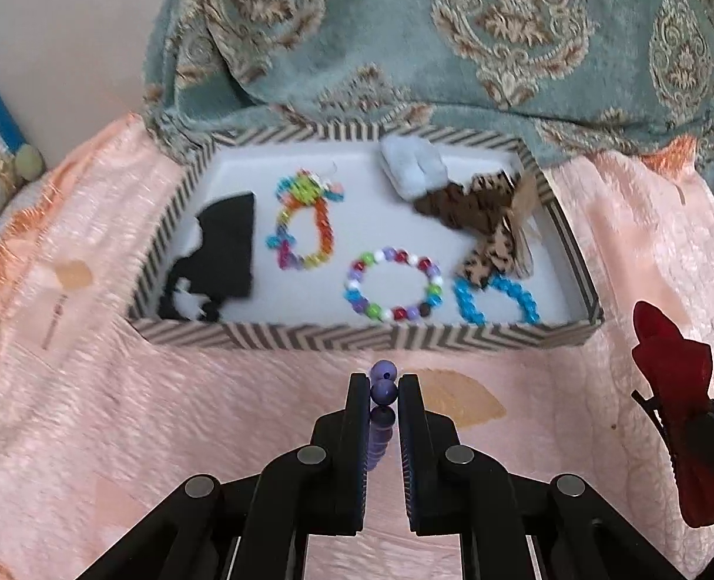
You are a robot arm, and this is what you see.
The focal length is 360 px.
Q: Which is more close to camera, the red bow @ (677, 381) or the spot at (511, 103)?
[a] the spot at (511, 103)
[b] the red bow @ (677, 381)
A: b
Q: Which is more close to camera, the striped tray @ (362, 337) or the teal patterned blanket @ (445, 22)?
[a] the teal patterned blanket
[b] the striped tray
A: b
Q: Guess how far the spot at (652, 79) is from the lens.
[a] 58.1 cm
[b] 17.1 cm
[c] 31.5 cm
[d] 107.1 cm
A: c
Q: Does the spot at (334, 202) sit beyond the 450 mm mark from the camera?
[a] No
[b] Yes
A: a
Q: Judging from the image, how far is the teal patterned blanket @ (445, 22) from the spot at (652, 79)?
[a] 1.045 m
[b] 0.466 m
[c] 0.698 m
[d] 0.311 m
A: d
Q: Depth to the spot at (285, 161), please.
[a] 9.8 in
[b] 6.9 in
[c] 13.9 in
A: c
